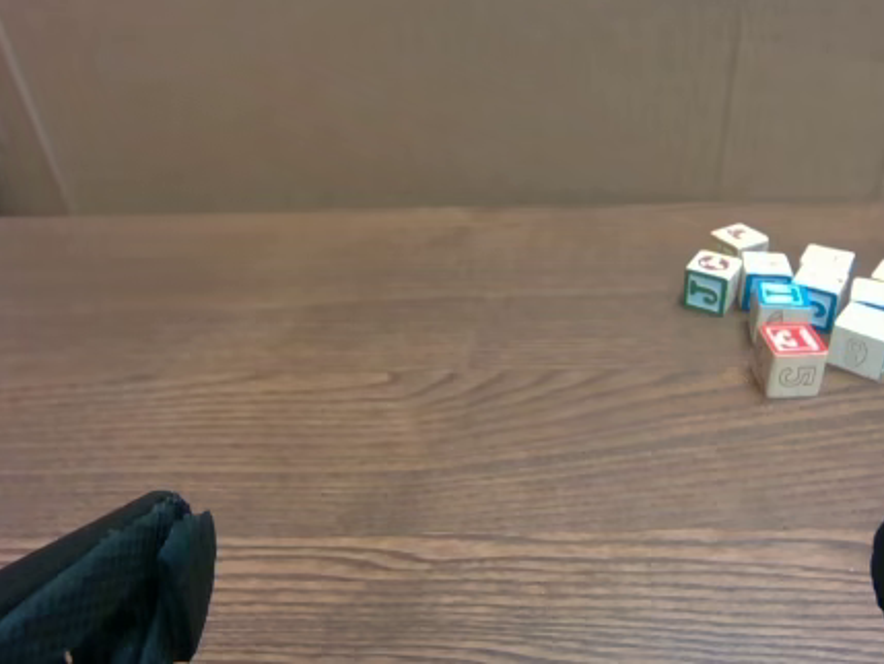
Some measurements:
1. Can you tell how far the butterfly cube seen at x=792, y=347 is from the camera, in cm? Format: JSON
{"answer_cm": 35.6}
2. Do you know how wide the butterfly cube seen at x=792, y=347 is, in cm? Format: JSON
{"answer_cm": 3.6}
